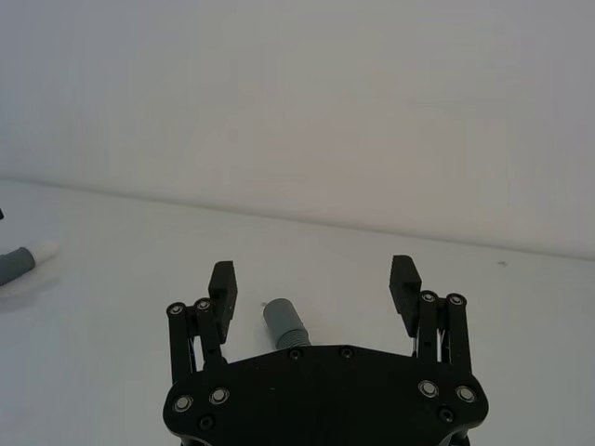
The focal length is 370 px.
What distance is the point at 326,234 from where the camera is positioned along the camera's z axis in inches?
17.42

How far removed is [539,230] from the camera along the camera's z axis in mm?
388

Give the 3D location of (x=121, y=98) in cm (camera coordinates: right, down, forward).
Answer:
(-22.1, -15.5, 44.9)

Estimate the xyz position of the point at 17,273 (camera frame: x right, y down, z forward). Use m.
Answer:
(-0.285, 0.051, 0.365)

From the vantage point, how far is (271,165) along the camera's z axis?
17.22 inches

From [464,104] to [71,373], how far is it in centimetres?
40.4

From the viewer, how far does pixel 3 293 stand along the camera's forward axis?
0.35 meters

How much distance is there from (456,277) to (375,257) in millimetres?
86

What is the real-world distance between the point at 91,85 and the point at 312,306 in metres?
0.38

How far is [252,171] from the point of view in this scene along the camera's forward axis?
1.475ft

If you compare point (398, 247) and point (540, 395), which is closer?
point (540, 395)

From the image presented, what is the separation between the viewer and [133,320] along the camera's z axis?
327 millimetres

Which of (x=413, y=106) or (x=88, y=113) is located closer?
(x=413, y=106)

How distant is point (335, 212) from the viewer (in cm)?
44.7

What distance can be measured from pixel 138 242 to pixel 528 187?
0.43 m

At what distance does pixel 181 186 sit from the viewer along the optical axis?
0.50 meters

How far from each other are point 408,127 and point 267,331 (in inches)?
9.36

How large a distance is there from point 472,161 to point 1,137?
64.2 cm

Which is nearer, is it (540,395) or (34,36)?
(540,395)

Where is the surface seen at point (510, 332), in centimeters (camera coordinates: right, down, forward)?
(18.5, 9.6, 31.6)

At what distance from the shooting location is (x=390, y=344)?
313mm
